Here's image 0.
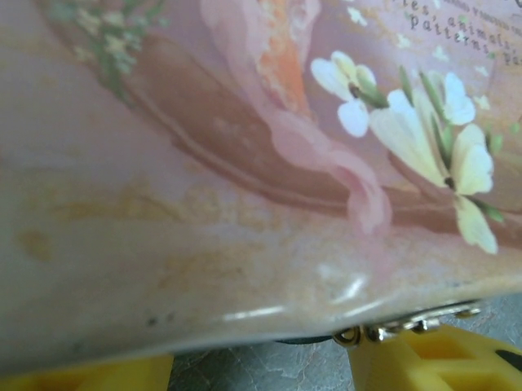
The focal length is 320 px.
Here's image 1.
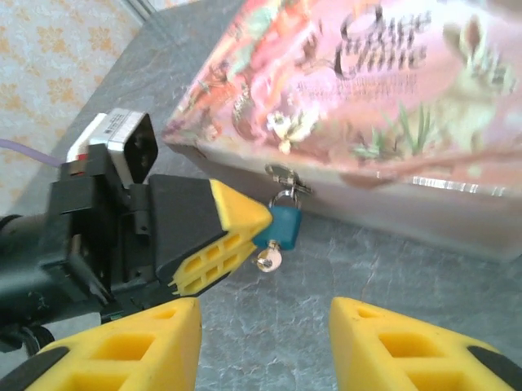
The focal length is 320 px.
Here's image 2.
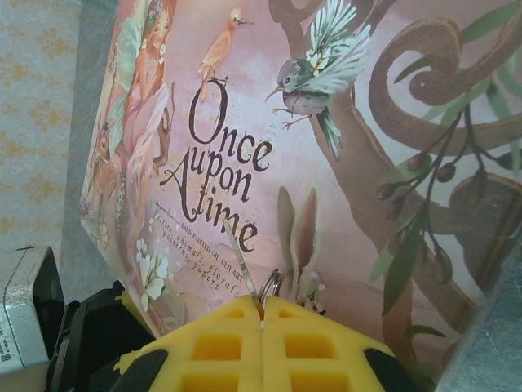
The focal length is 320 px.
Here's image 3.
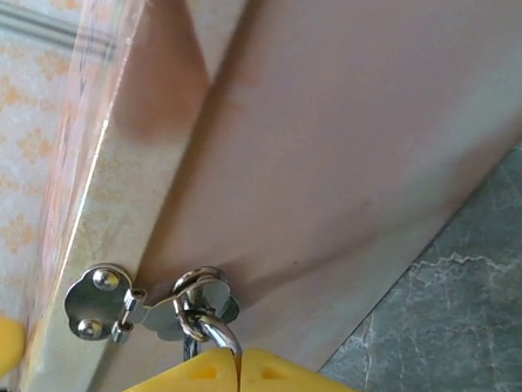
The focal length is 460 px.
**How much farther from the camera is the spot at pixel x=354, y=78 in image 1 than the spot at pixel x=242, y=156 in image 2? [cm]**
6.8 centimetres

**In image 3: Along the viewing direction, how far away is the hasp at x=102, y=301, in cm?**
9.7 centimetres

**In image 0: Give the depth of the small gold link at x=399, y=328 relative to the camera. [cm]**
7.0 centimetres

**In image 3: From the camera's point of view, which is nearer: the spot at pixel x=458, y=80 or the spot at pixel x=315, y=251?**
The spot at pixel x=458, y=80

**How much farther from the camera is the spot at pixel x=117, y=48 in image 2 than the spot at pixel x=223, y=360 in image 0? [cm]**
9.9 centimetres

